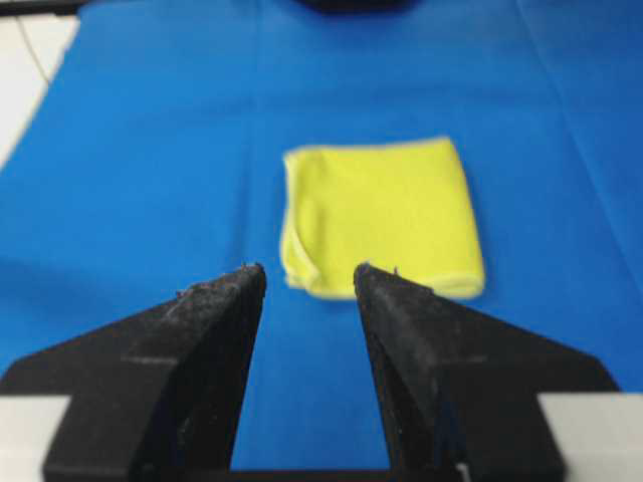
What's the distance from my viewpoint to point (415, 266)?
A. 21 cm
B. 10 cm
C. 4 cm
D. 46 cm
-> D
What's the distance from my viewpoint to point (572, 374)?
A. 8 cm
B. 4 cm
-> A
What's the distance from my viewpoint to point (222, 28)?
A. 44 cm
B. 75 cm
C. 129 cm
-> B
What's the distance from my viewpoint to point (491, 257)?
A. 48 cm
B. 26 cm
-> A
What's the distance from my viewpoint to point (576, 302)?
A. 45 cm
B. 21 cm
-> A
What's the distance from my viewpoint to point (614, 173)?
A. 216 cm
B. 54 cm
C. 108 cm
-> B
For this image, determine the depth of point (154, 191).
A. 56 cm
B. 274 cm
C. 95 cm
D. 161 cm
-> A
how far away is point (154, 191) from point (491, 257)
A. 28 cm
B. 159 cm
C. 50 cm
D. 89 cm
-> A
